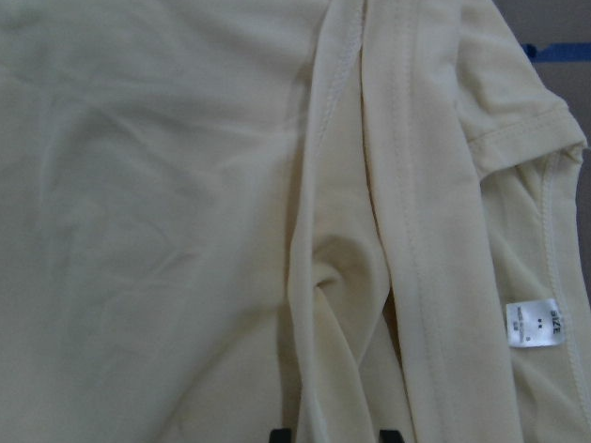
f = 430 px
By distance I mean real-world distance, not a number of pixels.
Operator: Calculate the distance from pixel (20, 108) to pixel (226, 238). Answer in a sentence.
Robot: The straight-line distance between pixel (20, 108) and pixel (226, 238) is 11.8 centimetres.
Operator: Distance of pixel (78, 62) from the lens? Answer in a sentence.
Robot: Along the camera's viewing axis, pixel (78, 62) is 19.9 centimetres out.
Operator: How far is pixel (4, 37) located from pixel (78, 62)? Answer in a sentence.
Robot: distance from pixel (4, 37) to pixel (78, 62) is roughly 4.2 centimetres
